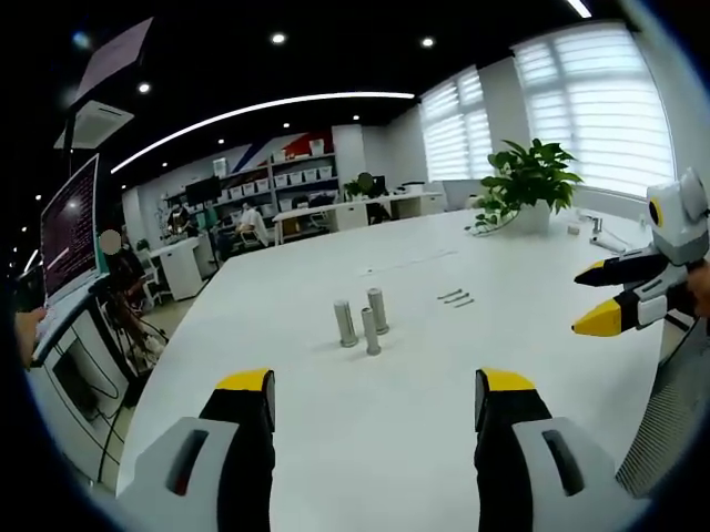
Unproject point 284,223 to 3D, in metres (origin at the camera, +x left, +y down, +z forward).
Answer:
(1.818, -0.992, 4.714)

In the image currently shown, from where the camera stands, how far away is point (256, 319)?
403 mm

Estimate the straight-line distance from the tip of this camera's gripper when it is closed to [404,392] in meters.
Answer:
0.130

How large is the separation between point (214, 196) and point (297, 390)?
3.922 metres

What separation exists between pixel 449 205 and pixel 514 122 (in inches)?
70.40

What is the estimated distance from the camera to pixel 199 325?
1.292 ft

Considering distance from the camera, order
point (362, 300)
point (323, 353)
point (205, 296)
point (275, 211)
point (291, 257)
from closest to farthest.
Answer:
point (323, 353) < point (362, 300) < point (205, 296) < point (291, 257) < point (275, 211)

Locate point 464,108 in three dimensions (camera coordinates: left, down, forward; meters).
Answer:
(-1.470, -2.527, 2.816)

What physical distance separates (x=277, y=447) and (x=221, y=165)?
5687 mm

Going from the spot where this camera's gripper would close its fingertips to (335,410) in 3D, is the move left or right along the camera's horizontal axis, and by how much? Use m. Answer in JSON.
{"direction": "left", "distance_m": 0.039}

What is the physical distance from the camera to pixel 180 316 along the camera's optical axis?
2.085 m

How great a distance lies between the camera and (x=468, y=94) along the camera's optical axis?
260.5 cm

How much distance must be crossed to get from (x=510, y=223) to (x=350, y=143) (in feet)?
17.188

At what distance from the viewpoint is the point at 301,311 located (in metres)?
0.418

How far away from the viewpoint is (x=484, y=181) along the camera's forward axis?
2.681 feet

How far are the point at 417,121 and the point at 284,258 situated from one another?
4660 millimetres

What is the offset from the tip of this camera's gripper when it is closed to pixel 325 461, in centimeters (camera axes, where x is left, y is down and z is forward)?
(4.2, 10.7, 3.4)

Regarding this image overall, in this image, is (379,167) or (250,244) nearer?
(250,244)

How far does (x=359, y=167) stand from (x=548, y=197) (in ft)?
16.859

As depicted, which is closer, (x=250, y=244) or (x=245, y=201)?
(x=250, y=244)

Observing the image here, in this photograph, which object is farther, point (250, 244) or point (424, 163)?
point (424, 163)

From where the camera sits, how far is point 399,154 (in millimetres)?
5107

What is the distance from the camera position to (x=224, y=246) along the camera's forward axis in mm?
3675

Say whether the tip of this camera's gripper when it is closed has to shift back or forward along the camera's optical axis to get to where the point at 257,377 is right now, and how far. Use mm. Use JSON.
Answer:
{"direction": "back", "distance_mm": 26}

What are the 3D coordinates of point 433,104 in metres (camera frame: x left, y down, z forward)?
(-1.176, -3.076, 3.477)

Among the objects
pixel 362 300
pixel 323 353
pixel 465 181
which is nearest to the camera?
pixel 323 353

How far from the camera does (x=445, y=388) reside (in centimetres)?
21.6
